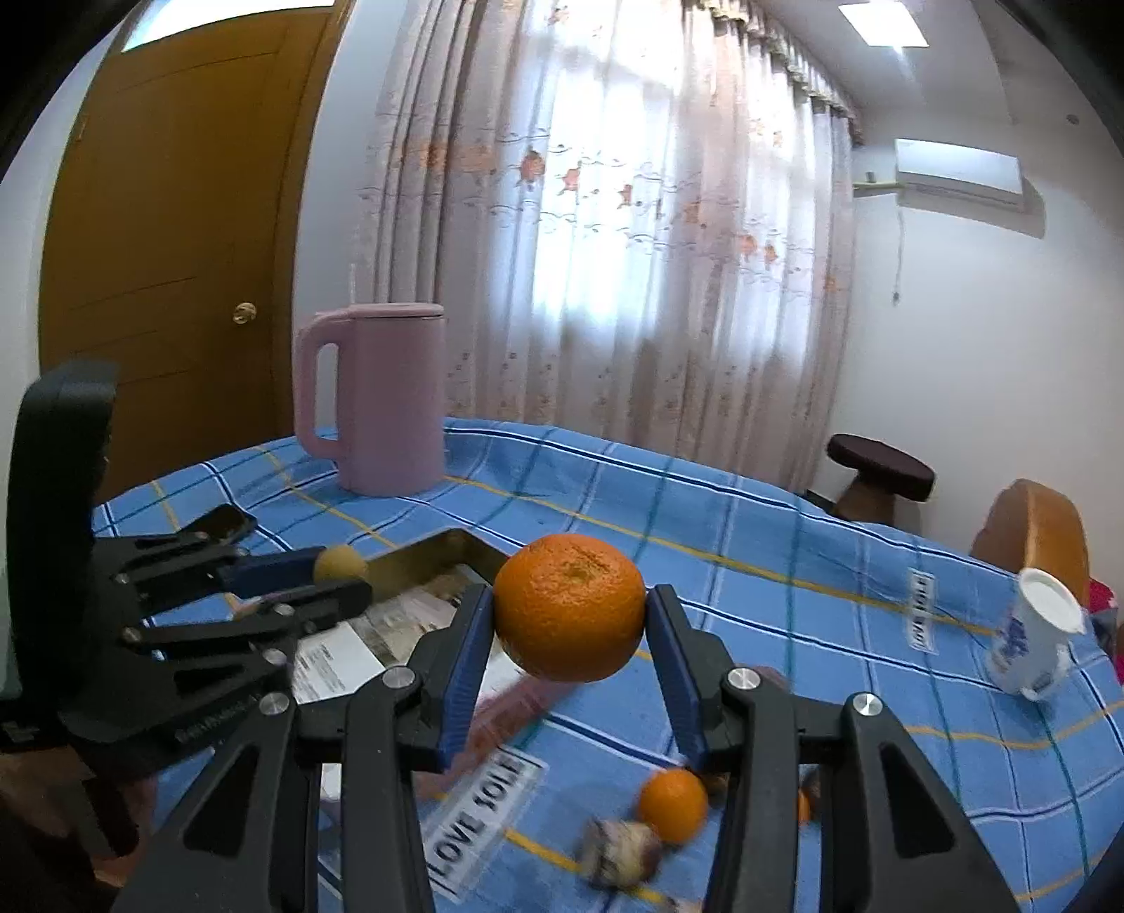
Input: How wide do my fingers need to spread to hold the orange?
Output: 4.1 cm
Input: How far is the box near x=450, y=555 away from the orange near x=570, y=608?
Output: 25.8 cm
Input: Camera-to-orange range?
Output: 10.7 cm
